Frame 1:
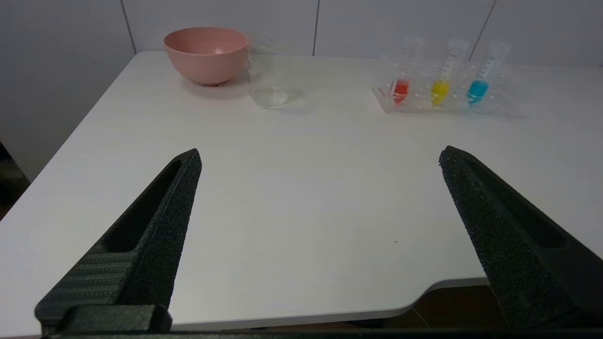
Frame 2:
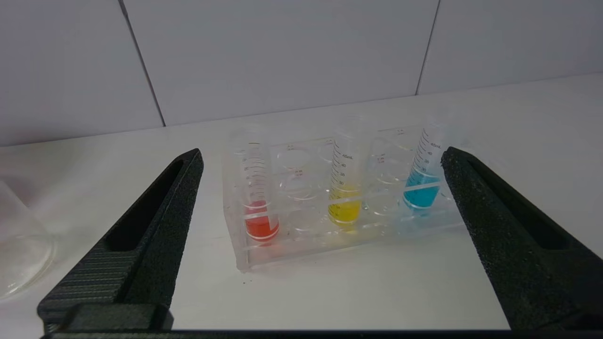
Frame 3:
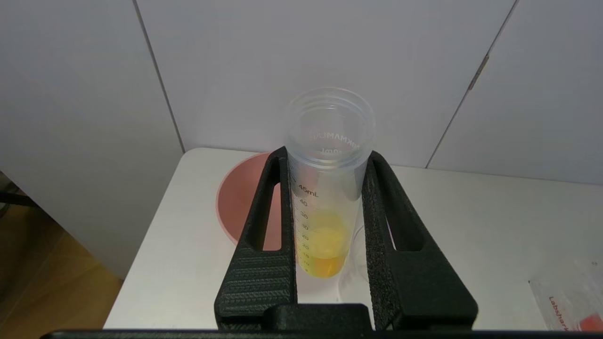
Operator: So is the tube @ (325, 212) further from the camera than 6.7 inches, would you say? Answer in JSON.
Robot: {"estimate": false}
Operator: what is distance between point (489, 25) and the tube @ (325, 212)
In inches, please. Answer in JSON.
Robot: {"estimate_in": 12.8}
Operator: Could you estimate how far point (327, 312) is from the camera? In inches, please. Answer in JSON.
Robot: {"estimate_in": 2.4}
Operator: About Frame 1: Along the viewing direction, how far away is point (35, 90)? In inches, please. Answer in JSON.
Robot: {"estimate_in": 28.6}
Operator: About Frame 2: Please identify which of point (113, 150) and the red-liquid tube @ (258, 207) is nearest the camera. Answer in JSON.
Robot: {"estimate": "red-liquid tube @ (258, 207)"}
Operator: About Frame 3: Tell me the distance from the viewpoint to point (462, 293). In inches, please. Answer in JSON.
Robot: {"estimate_in": 2.6}
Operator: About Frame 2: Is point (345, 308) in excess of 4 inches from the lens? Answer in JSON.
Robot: {"estimate": true}
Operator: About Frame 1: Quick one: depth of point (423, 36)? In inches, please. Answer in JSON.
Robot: {"estimate_in": 27.9}
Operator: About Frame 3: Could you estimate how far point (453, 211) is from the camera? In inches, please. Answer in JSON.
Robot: {"estimate_in": 17.5}
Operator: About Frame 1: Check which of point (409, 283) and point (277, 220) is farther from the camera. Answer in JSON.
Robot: {"estimate": "point (277, 220)"}
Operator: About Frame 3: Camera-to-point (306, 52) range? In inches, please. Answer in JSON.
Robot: {"estimate_in": 14.2}
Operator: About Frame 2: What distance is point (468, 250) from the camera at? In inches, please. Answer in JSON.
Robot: {"estimate_in": 11.3}
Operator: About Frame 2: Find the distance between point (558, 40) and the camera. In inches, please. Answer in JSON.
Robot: {"estimate_in": 19.9}
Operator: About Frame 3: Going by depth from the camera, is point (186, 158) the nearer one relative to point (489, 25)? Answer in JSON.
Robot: {"estimate": false}
